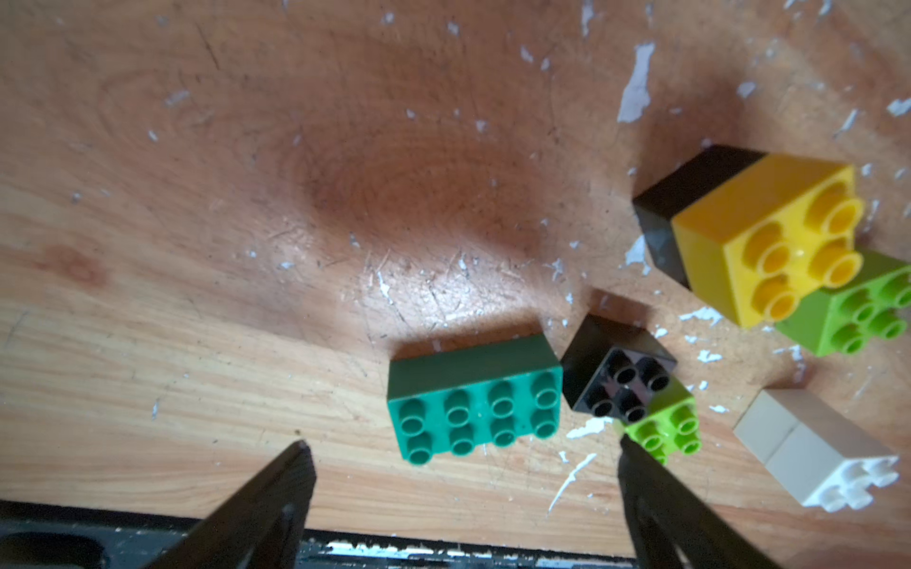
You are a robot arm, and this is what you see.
Question: How big is the sideways gap from the hand to the yellow brick @ 764,235, and which way? Answer in mm.
Answer: 74 right

Question: distance camera the long green brick @ 469,398
Answer in mm. Number only.
Answer: 116

Question: Compute the up-down displacement of the yellow brick @ 764,235 from the gripper's pointing axis in the tool frame. Answer in mm.
Answer: 61 up

Question: how far ahead of the gripper tips is the yellow brick @ 764,235 along its axis
Answer in mm. Number only.
Answer: 11

Question: How far must I translate sideways so my jaws align with the long green brick @ 469,398? Answer in mm.
Answer: 3 right

